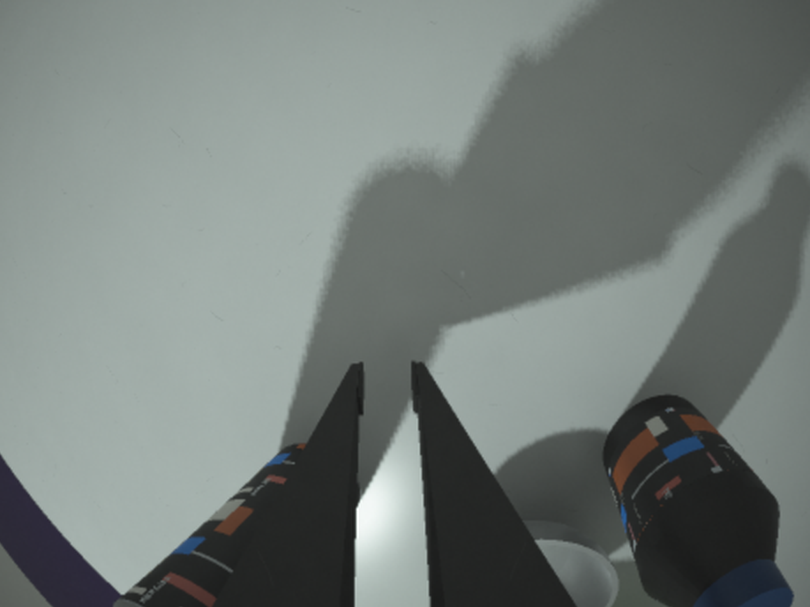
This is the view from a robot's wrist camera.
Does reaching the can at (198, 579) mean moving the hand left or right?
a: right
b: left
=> b
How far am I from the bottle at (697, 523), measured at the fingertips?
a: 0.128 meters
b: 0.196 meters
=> a
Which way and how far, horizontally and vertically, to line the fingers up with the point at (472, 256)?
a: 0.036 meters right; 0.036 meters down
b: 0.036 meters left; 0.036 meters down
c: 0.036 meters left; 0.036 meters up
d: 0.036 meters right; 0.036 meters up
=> d
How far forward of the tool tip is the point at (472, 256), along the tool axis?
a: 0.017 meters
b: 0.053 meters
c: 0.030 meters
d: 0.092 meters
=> c
